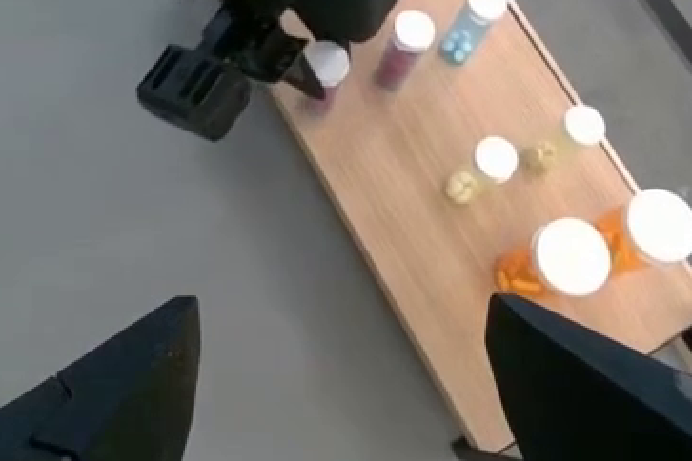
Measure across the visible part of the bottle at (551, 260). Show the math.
Physical span ≈ 4.0 cm
Endpoints: (550, 224), (553, 294)
Apparent span = √((553 − 550)² + (294 − 224)²) = 70 px
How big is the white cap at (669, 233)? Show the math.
Physical span ≈ 4.5 cm
Endpoints: (633, 197), (689, 254)
Apparent span = √((689 − 633)² + (254 − 197)²) = 80 px
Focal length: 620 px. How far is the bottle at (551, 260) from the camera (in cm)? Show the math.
Distance = focal length × physical span ÷ apparent span = 620 × 4.0 ÷ 70 = 35.4 cm
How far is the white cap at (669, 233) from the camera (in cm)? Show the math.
Distance = focal length × physical span ÷ apparent span = 620 × 4.5 ÷ 80 = 34.9 cm
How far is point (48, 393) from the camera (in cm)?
7.1
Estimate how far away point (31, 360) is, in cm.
40.4
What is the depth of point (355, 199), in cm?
41.4
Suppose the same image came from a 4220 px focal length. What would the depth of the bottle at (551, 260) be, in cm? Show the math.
Distance = focal length × physical span ÷ apparent span = 4220 × 4.0 ÷ 70 = 241.1 cm
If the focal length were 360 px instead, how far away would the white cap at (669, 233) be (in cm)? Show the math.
Distance = focal length × physical span ÷ apparent span = 360 × 4.5 ÷ 80 = 20.2 cm
